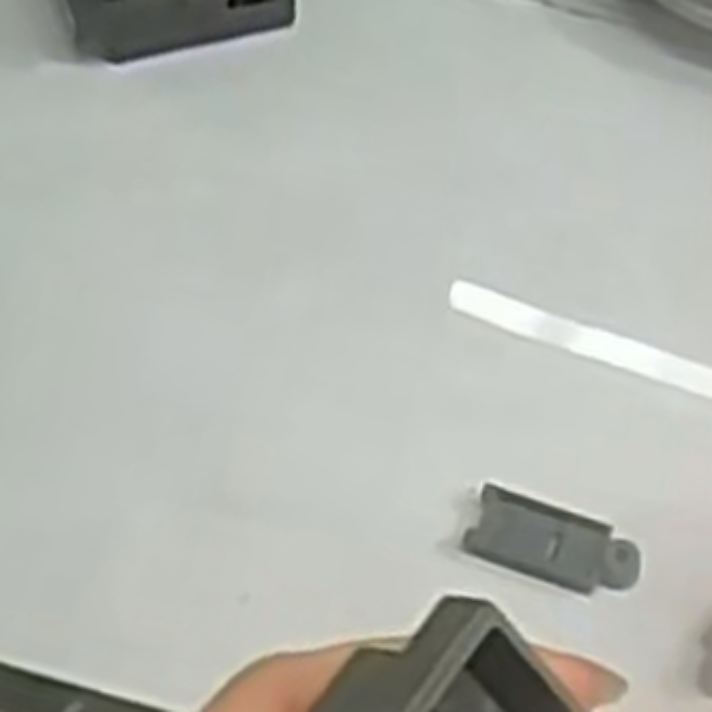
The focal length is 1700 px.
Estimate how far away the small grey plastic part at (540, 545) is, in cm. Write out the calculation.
Edges: (475, 518), (639, 576)
True span ≈ 3.6 cm
Apparent span = √((639 − 475)² + (576 − 518)²) = 174 px
Depth = focal length × true span ÷ apparent span = 1700 × 3.6 ÷ 174 = 35.2 cm
